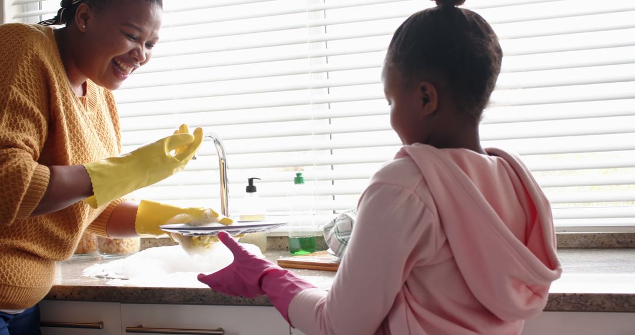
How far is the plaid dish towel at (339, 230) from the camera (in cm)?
147.9
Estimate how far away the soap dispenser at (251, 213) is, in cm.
173.7
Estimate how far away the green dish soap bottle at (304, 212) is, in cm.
176.3
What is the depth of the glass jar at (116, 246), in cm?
183.0
